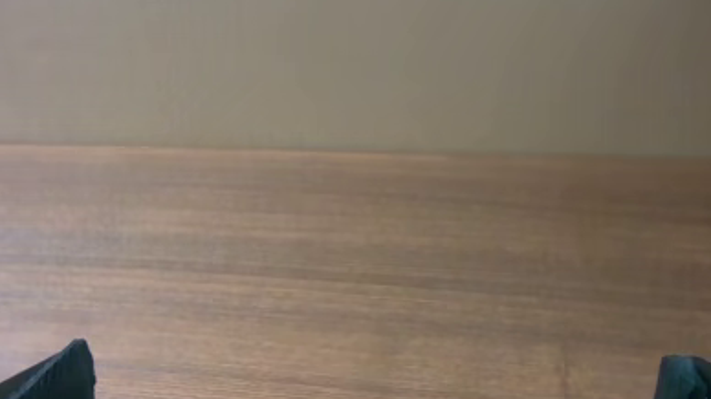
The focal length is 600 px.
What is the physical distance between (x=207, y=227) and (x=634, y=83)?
424mm

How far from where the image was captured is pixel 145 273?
0.458 m

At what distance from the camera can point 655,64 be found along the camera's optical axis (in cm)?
55.0

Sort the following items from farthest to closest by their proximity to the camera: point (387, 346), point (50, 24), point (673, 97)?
point (50, 24) > point (673, 97) > point (387, 346)

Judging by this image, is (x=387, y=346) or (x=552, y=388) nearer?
(x=552, y=388)

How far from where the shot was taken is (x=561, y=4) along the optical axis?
53.8 centimetres

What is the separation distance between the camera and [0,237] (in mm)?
517

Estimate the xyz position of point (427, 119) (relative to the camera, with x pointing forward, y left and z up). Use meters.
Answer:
(0.612, -0.076, 0.083)

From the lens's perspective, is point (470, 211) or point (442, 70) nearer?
point (470, 211)

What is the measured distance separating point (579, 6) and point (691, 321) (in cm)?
30.4

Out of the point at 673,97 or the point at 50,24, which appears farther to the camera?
the point at 50,24

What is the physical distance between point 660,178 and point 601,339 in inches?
9.95

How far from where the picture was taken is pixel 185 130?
0.664m

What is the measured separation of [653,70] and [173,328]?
482 mm

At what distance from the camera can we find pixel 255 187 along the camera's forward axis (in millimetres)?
575

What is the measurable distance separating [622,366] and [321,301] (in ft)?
0.641

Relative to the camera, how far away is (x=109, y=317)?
415mm

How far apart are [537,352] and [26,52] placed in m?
0.605

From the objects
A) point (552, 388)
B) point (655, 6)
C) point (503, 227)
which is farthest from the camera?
point (655, 6)

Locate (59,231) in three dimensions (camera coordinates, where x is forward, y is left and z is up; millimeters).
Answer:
(520, 252, -27)

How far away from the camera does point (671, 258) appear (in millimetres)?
440

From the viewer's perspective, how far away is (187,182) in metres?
0.590

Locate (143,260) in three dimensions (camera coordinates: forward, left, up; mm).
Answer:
(473, 164, -47)
